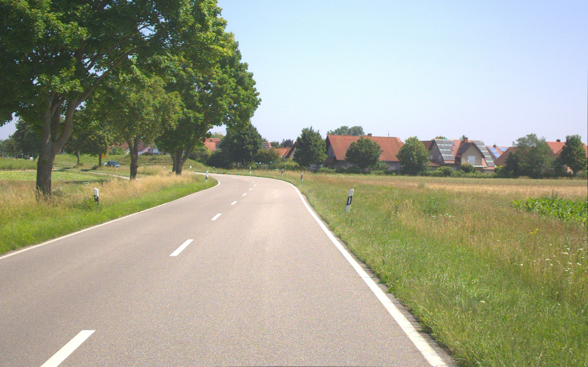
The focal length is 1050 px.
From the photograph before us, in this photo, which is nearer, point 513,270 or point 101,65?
point 513,270

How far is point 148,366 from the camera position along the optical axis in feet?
26.3

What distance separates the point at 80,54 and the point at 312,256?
19.1 m

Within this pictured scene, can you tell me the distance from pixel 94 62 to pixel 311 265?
21.8 meters

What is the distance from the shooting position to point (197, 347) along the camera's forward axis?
878 cm

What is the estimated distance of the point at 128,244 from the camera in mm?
19945

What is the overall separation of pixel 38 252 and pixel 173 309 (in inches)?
312

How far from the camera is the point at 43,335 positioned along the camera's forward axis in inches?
372

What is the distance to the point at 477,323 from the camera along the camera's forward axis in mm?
8911

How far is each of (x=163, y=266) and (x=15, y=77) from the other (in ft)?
64.3

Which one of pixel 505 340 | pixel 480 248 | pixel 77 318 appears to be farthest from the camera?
pixel 480 248

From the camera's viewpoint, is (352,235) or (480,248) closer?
(480,248)

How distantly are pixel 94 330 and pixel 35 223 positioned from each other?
45.5 feet

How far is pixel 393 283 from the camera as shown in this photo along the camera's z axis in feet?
45.0

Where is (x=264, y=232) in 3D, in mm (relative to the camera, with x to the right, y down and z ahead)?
(-629, 1204, 24241)

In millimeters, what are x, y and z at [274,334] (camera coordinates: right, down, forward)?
(-162, 1418, 9688)

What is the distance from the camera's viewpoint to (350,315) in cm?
1081

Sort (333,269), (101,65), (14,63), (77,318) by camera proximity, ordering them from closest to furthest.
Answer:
(77,318), (333,269), (14,63), (101,65)

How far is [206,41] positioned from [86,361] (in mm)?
28600

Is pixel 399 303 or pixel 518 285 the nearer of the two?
pixel 399 303

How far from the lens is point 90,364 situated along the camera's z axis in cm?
803

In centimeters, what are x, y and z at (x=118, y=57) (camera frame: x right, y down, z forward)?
(-685, -477, 4133)

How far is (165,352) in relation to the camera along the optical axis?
8605 mm
